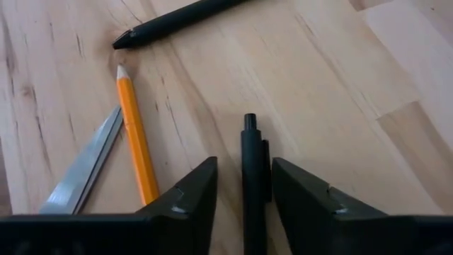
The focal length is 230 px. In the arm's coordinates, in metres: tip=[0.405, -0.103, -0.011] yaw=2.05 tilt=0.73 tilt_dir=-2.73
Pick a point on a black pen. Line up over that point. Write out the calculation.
Black pen: at (252, 176)
Spot straight below the gripper: (249, 169)
Error right in the image ≈ 0.000 m
Error up in the image ≈ -0.004 m
Image right, in the arm's axes = (cos(yaw), sin(yaw)) = (cos(2.05), sin(2.05)) = (-0.461, 0.887)
Image up, in the arm's axes = (-sin(yaw), cos(yaw)) = (-0.887, -0.461)
Move = error right × image right + error up × image up = 0.000 × (-0.461, 0.887) + (-0.004) × (-0.887, -0.461) = (0.004, 0.002) m
New position = tip + move = (0.405, -0.103) + (0.004, 0.002) = (0.409, -0.101) m
Distance to move = √(0.004² + 0.002²) = 0.004 m
Already lined up (within 0.02 m)? 0.004 < 0.02, so yes
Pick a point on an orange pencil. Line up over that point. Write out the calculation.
Orange pencil: at (134, 138)
Spot straight below the gripper: (249, 169)
Error right in the image ≈ -0.054 m
Error up in the image ≈ 0.013 m
Image right, in the arm's axes = (cos(yaw), sin(yaw)) = (cos(2.05), sin(2.05)) = (-0.461, 0.887)
Image up, in the arm's axes = (-sin(yaw), cos(yaw)) = (-0.887, -0.461)
Move = error right × image right + error up × image up = -0.054 × (-0.461, 0.887) + 0.013 × (-0.887, -0.461) = (0.013, -0.054) m
New position = tip + move = (0.405, -0.103) + (0.013, -0.054) = (0.418, -0.157) m
Distance to move = √(0.013² + (-0.054)²) = 0.056 m
Already lined up (within 0.02 m)? 0.056 ≥ 0.02, so no
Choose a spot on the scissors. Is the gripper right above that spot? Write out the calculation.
Scissors: at (81, 173)
Spot straight below the gripper: (249, 169)
Error right in the image ≈ -0.076 m
Error up in the image ≈ -0.003 m
Image right, in the arm's axes = (cos(yaw), sin(yaw)) = (cos(2.05), sin(2.05)) = (-0.461, 0.887)
Image up, in the arm's axes = (-sin(yaw), cos(yaw)) = (-0.887, -0.461)
Move = error right × image right + error up × image up = -0.076 × (-0.461, 0.887) + (-0.003) × (-0.887, -0.461) = (0.038, -0.066) m
New position = tip + move = (0.405, -0.103) + (0.038, -0.066) = (0.443, -0.169) m
Distance to move = √(0.038² + (-0.066)²) = 0.076 m
Lined up (within 0.02 m)? 0.076 ≥ 0.02, so no
